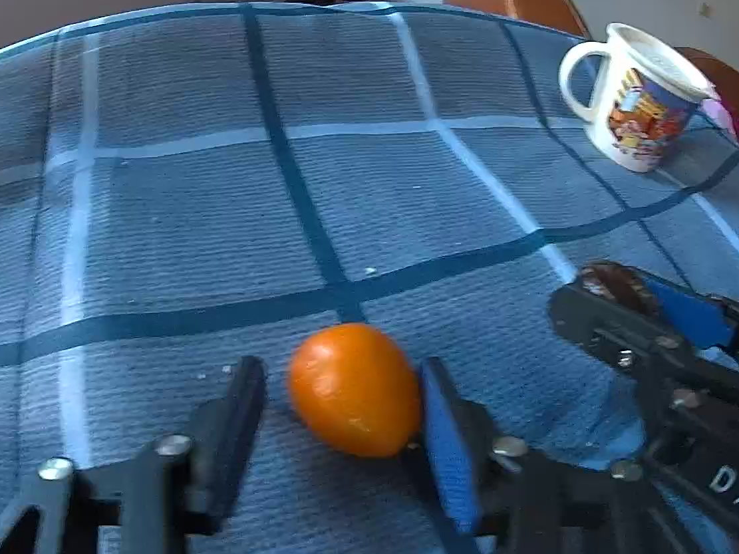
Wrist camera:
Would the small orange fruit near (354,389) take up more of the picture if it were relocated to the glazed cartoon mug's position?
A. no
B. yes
A.

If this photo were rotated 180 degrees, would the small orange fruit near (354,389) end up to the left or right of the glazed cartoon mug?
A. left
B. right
B.

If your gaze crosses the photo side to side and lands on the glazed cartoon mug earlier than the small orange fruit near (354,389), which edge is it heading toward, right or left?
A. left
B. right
A.

